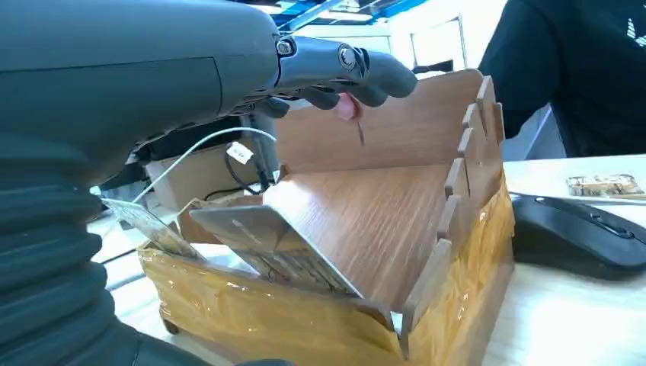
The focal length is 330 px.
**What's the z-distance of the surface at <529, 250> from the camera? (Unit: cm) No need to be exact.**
26

